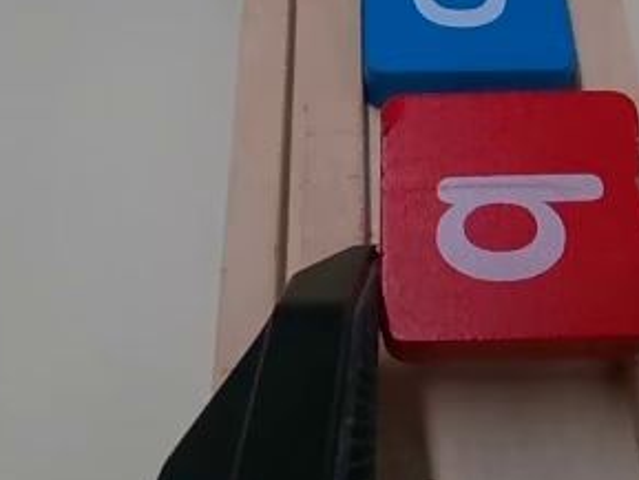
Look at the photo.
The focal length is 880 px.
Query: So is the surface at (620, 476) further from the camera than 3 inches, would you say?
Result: yes
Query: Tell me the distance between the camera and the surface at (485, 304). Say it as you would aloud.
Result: four inches
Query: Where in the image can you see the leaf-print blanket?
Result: not in this picture
